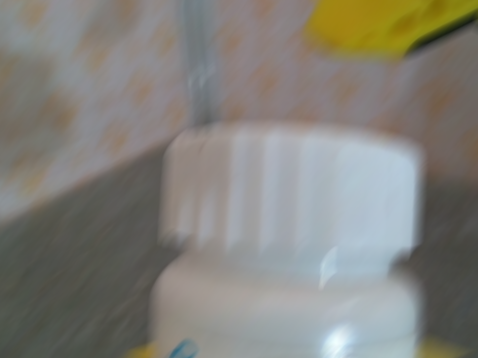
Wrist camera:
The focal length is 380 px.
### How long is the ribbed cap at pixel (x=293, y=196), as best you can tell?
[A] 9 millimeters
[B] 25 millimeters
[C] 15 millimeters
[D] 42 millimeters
D

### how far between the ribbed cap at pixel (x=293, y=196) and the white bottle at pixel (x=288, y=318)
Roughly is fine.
16 millimeters

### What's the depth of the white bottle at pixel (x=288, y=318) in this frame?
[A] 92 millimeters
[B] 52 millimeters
B

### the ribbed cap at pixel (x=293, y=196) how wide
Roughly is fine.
17 millimeters

